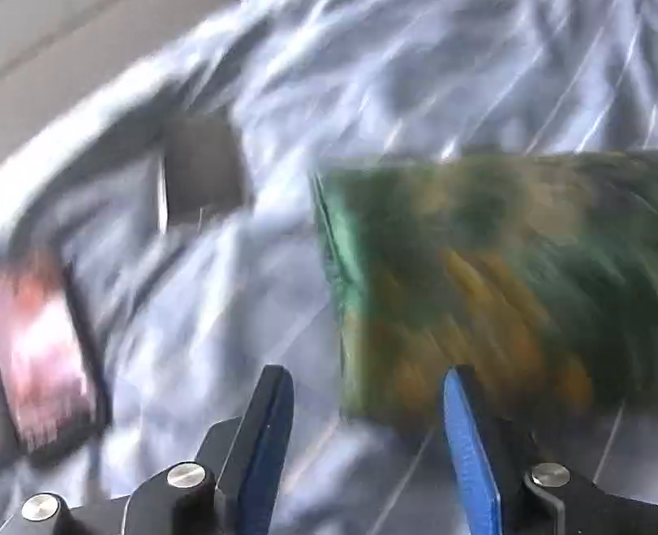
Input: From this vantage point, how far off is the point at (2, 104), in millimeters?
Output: It's 1460 millimeters away.
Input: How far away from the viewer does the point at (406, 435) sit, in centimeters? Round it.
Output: Maybe 25 centimeters.
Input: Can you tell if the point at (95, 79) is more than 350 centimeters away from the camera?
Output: No
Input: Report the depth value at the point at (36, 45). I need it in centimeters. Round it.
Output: About 148 centimeters from the camera.
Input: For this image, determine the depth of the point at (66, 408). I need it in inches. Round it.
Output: 11 inches.
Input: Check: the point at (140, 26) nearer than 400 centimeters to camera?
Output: Yes
